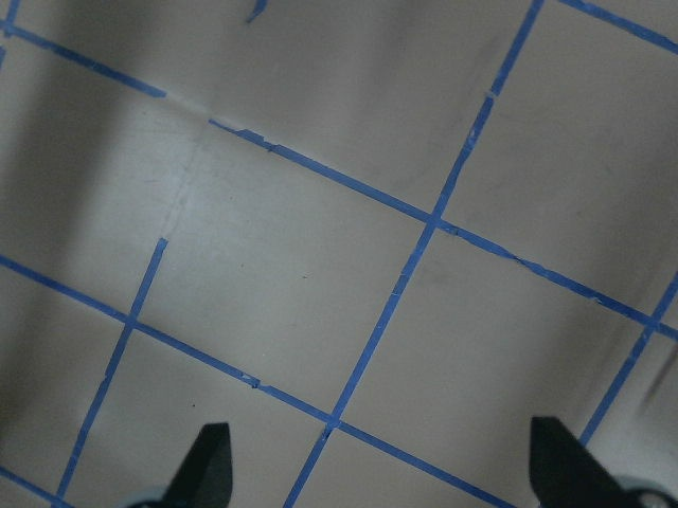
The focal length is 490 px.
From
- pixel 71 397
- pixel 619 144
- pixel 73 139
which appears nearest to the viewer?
pixel 619 144

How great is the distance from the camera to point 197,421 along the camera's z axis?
21.54 inches

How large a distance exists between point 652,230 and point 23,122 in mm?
652

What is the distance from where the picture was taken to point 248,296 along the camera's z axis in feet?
1.718

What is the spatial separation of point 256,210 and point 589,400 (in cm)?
39.2

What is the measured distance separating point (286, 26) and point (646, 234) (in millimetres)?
405

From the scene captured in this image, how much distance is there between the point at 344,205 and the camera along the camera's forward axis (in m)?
0.501

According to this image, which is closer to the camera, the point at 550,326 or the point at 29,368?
the point at 550,326

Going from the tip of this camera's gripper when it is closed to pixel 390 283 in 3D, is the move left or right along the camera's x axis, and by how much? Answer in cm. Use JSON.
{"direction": "right", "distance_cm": 3.9}

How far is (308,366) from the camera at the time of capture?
0.526 m

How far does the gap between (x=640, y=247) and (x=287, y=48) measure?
0.396 m

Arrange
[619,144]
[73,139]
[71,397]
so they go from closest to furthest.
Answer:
[619,144]
[73,139]
[71,397]

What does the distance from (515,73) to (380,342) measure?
0.296 metres

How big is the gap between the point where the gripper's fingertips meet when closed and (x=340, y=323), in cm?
35.7

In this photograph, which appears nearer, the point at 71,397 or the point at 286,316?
the point at 286,316

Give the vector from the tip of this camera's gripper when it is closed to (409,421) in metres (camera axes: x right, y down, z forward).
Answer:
(0.061, 0.120, 0.363)

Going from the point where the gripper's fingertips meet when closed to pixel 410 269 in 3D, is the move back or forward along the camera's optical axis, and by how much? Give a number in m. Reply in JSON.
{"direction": "forward", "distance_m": 0.343}

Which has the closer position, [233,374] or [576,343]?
[576,343]

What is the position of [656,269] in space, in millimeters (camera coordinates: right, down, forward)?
(307, 15, 478)

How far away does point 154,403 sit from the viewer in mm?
550

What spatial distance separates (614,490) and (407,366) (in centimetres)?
41.0

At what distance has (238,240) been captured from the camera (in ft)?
1.696

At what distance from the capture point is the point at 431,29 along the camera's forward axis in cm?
47.2

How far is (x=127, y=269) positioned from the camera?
0.533 meters

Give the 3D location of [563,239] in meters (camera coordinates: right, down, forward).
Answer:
(0.218, -0.014, 0.484)

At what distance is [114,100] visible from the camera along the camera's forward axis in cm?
51.1

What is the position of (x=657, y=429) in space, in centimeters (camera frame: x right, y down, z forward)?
(32.1, 17.8, 49.7)
